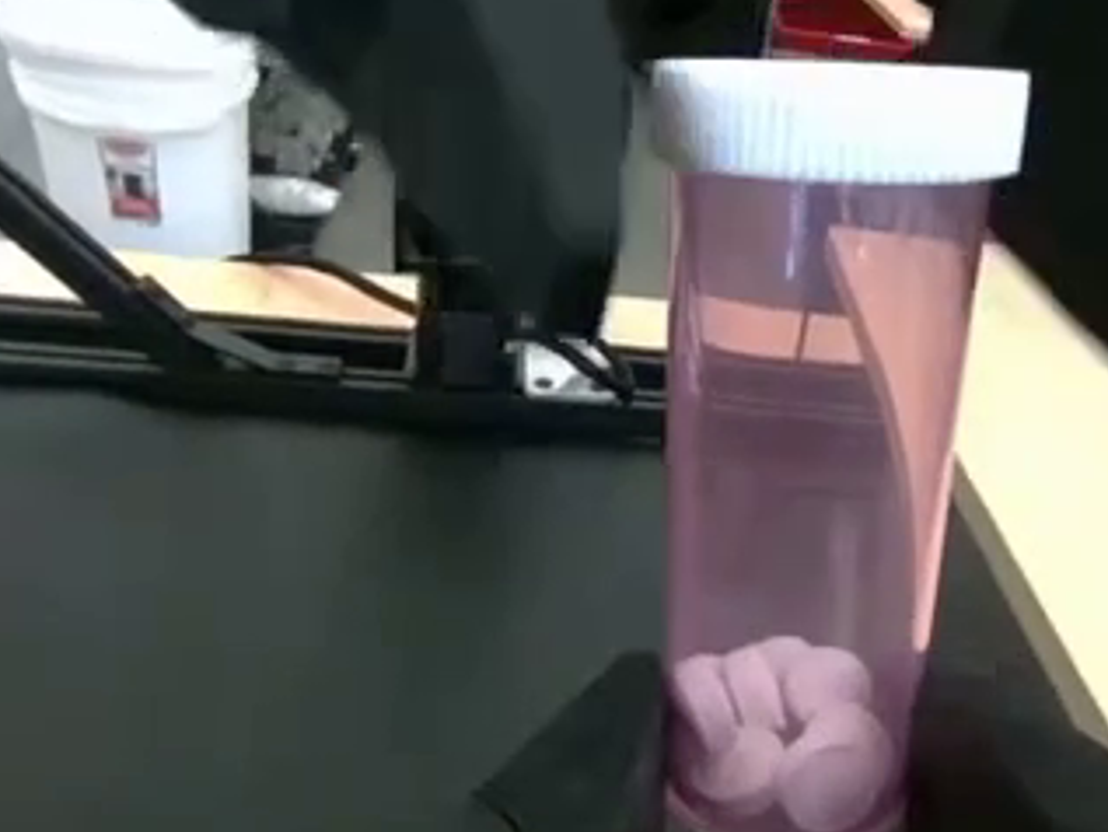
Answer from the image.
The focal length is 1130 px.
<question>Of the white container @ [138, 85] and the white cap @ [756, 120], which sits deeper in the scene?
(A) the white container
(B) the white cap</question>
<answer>A</answer>
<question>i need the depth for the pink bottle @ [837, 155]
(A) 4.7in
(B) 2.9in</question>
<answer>B</answer>
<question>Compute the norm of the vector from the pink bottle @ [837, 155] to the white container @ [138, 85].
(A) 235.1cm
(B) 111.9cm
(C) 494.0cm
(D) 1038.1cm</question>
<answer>A</answer>
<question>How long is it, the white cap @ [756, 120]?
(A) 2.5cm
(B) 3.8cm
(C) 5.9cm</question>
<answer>A</answer>
